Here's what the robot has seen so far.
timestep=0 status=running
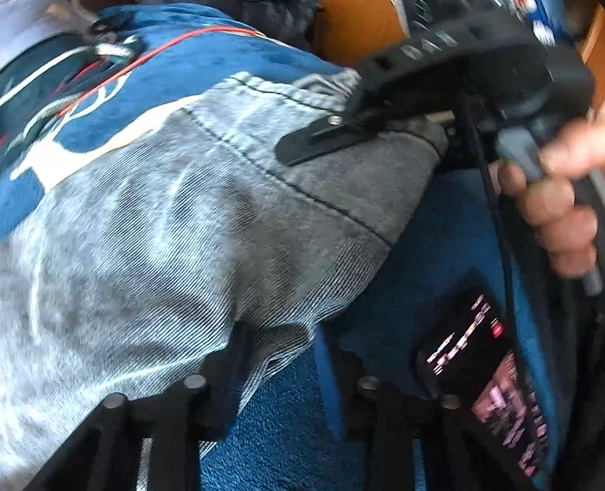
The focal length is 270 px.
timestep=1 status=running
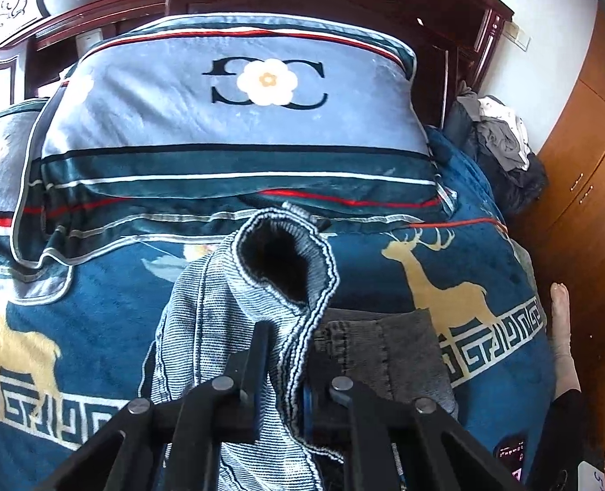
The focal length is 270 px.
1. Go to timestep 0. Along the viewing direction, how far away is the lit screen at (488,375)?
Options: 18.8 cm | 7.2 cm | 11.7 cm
11.7 cm
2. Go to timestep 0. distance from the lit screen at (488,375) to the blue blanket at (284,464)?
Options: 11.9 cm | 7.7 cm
11.9 cm
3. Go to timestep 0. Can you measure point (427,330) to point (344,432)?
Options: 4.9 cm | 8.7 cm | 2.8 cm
8.7 cm
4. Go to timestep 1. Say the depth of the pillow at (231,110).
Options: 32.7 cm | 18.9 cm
32.7 cm
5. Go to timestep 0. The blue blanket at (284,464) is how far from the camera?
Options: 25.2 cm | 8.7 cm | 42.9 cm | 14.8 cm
8.7 cm
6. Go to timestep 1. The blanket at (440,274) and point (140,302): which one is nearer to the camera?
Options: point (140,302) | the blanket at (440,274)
point (140,302)
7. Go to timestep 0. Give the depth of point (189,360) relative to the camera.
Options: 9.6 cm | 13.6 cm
9.6 cm
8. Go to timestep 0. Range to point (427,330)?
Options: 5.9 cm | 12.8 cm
12.8 cm
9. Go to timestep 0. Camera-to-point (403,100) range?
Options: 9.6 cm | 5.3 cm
9.6 cm
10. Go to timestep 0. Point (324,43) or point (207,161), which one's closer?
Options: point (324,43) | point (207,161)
point (207,161)
